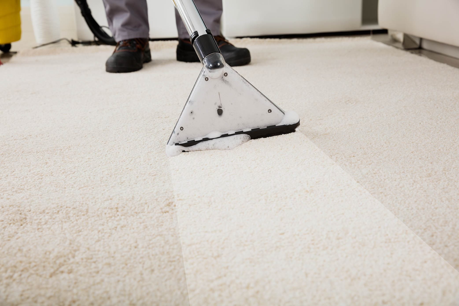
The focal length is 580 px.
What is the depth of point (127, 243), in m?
1.088
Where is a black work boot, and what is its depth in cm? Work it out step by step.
Location: (224, 48)
Opposite edges: (176, 49), (249, 54)
Apparent span = √((249 - 176)² + (54 - 49)²) = 73 px
Real span ≈ 26.7 cm
Distance from the camera = focal length × real span / apparent span = 580 × 26.7 / 73 = 212.1 cm
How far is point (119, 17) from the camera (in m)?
2.164
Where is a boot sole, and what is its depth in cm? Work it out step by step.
Location: (128, 68)
Opposite edges: (107, 71), (151, 59)
Apparent span = √((151 - 107)² + (71 - 59)²) = 46 px
Real span ≈ 16.2 cm
Distance from the camera = focal length × real span / apparent span = 580 × 16.2 / 46 = 204.3 cm
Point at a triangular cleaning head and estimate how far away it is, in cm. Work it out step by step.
Location: (225, 112)
Opposite edges: (179, 118), (295, 113)
Apparent span = √((295 - 179)² + (118 - 113)²) = 116 px
Real span ≈ 26.5 cm
Distance from the camera = focal length × real span / apparent span = 580 × 26.5 / 116 = 132.5 cm
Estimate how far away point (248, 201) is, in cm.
115.8
